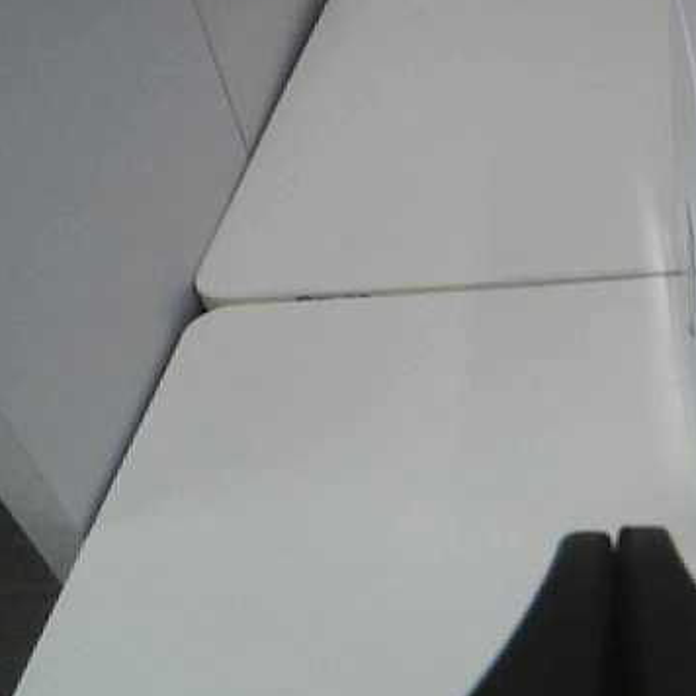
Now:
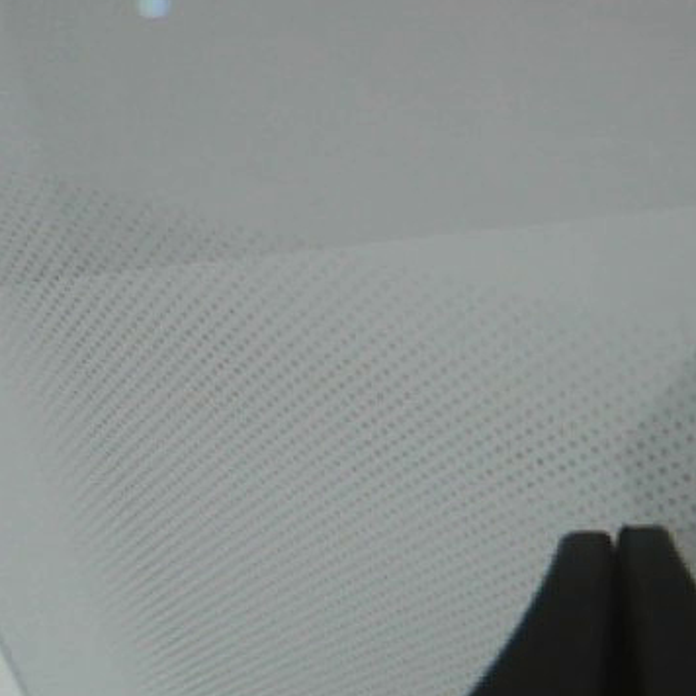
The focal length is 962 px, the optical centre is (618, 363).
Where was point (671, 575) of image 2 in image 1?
on the gripper
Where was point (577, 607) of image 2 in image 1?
on the gripper
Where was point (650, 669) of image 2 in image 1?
on the gripper
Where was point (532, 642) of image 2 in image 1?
on the gripper
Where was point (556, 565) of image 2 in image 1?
on the gripper
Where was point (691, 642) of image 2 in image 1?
on the gripper
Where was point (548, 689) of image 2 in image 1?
on the gripper
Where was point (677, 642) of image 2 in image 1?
on the gripper
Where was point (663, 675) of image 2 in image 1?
on the gripper
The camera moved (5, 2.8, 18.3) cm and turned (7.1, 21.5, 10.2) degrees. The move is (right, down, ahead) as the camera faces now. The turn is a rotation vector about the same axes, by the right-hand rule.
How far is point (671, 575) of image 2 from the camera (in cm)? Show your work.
Match in image 1: it moves with the camera, so can't triangulate
Depth ~ 10.2 cm
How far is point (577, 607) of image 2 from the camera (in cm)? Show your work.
Match in image 1: it moves with the camera, so can't triangulate
Depth ~ 9.7 cm
